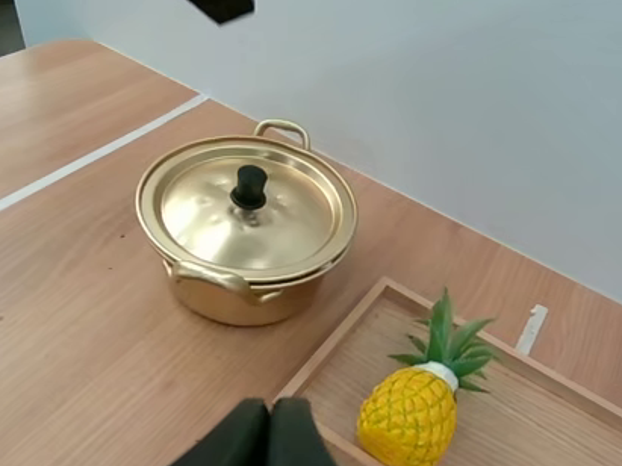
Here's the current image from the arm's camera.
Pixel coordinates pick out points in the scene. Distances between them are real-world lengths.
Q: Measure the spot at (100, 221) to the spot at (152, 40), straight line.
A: 29.0 centimetres.
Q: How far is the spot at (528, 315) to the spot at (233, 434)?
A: 47.4 centimetres.
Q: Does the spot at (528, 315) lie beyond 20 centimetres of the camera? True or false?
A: True.
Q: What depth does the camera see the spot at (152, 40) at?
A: 72.2 centimetres.
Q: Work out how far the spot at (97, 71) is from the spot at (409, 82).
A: 39.0 centimetres.
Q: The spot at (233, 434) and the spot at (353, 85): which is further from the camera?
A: The spot at (353, 85).
